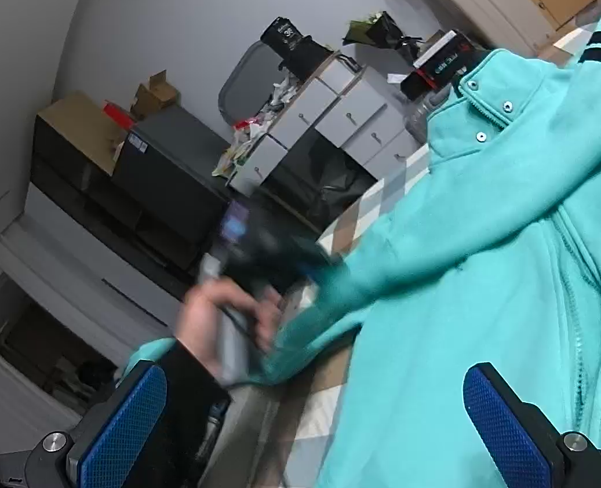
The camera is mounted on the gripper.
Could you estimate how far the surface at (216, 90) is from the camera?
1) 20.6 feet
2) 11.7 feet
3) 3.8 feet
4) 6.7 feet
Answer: 4
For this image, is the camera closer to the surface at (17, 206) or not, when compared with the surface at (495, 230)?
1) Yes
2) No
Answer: 2
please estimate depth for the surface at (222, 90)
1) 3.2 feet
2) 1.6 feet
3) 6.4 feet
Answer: 3
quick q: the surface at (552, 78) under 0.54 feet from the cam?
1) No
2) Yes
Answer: 1
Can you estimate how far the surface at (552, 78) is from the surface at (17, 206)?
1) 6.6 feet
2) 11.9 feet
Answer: 2
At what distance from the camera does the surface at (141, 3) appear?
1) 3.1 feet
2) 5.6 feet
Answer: 2
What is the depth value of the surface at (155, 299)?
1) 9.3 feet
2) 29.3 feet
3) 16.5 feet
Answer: 1
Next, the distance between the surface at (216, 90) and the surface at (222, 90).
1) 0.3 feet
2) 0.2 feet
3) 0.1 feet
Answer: 1
